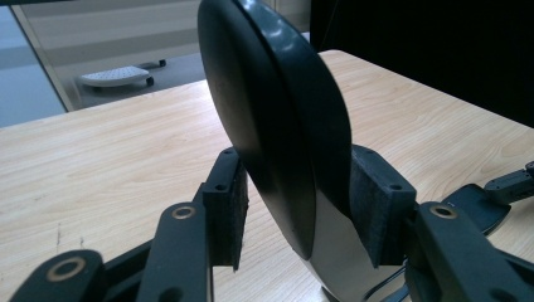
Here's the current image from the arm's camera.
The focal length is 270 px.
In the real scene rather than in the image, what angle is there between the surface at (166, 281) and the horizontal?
~16 deg
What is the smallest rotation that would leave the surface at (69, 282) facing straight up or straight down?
~18 deg
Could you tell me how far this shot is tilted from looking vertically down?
~51 deg
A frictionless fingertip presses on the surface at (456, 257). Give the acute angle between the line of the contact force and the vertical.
~16 deg
